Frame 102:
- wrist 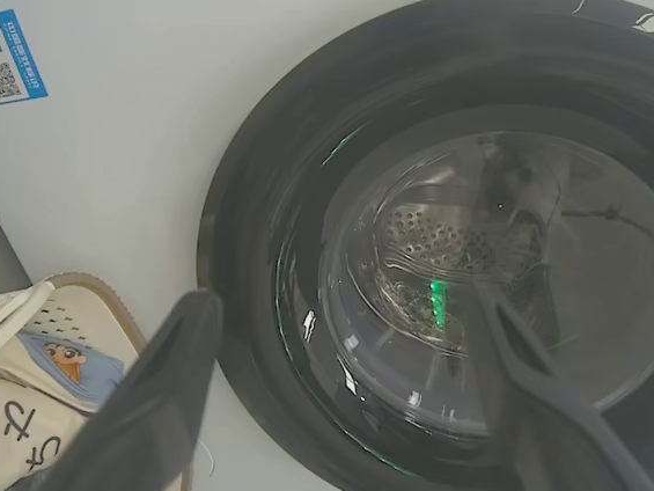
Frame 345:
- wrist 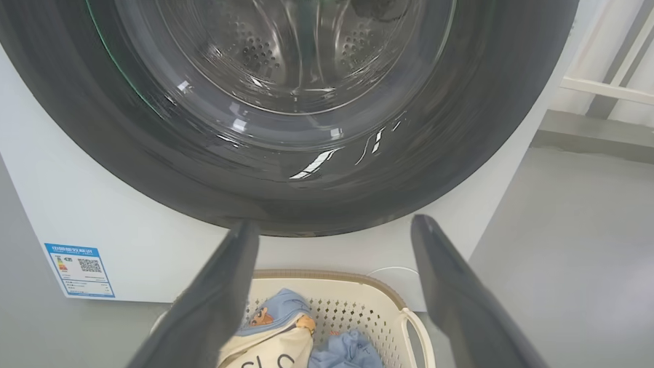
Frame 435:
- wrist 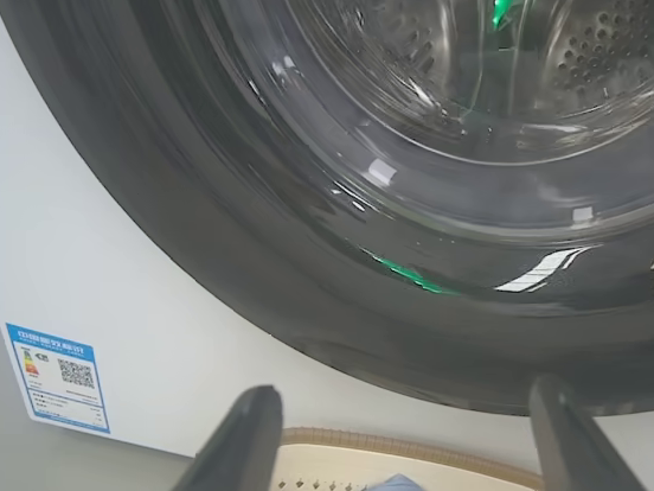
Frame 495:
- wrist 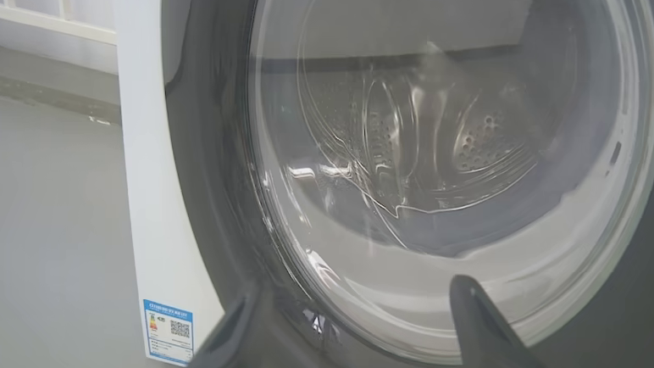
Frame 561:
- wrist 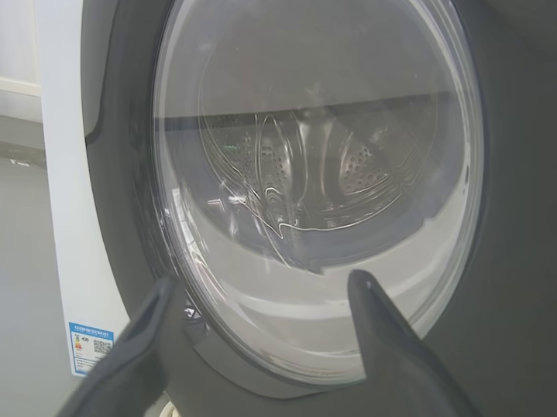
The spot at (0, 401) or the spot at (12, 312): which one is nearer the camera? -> the spot at (0, 401)
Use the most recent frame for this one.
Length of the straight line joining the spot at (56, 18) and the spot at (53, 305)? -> 56.3 cm
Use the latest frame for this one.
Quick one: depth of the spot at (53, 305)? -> 73.0 cm
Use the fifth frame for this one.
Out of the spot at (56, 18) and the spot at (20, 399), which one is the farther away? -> the spot at (20, 399)
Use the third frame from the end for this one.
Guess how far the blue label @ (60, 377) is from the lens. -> 49.2 cm
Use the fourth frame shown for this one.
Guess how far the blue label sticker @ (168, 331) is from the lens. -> 56.6 cm
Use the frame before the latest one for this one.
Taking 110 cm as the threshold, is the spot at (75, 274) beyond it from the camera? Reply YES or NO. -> NO
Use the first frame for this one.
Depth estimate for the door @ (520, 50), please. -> 35.1 cm
